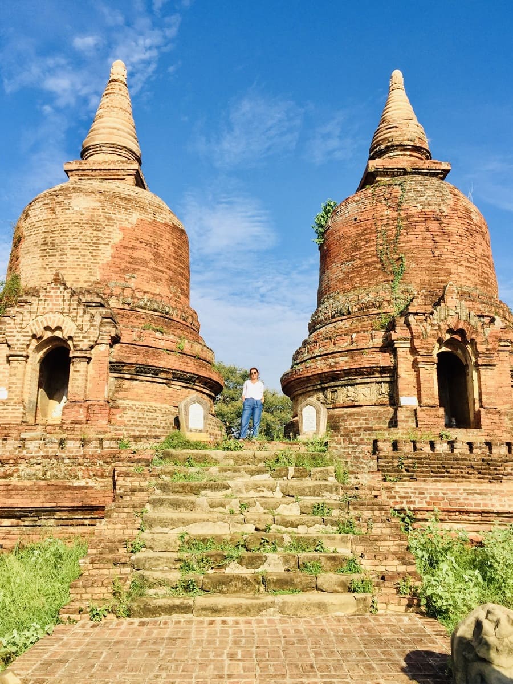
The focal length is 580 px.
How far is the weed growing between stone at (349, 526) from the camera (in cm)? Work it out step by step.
Edge pixels: (336, 530), (360, 529)
Real size: about 29.4 cm
Size in pixels = sqrt((360 - 336)^2 + (530 - 529)^2) = 24 px
Distance = focal length * real size / size in pixels = 580 * 29.4 / 24 = 710.5 cm
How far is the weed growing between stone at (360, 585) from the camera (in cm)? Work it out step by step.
Edge pixels: (348, 586), (372, 586)
Real size: about 26.1 cm
Size in pixels = 372 - 348 = 24 px
Distance = focal length * real size / size in pixels = 580 * 26.1 / 24 = 630.8 cm
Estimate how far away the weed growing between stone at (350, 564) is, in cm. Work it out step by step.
Edge pixels: (336, 570), (361, 570)
Real size: about 28.2 cm
Size in pixels = 361 - 336 = 25 px
Distance = focal length * real size / size in pixels = 580 * 28.2 / 25 = 654.2 cm
